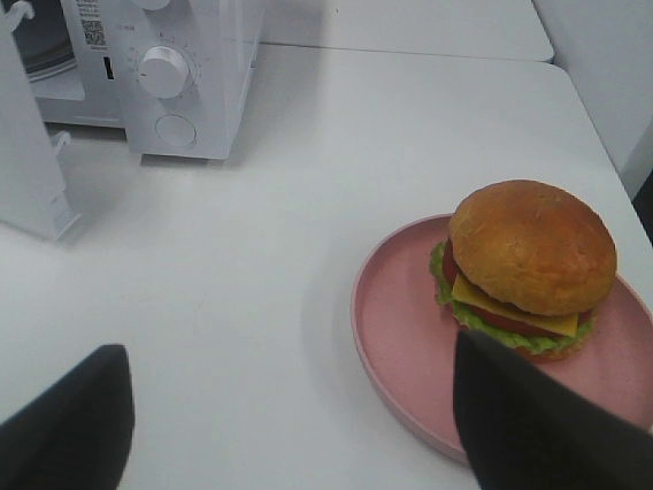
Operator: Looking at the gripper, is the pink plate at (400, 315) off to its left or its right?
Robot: right
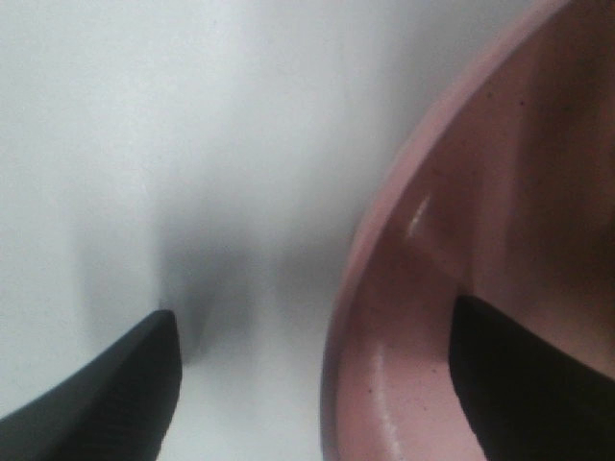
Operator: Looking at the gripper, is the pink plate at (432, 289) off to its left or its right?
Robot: right
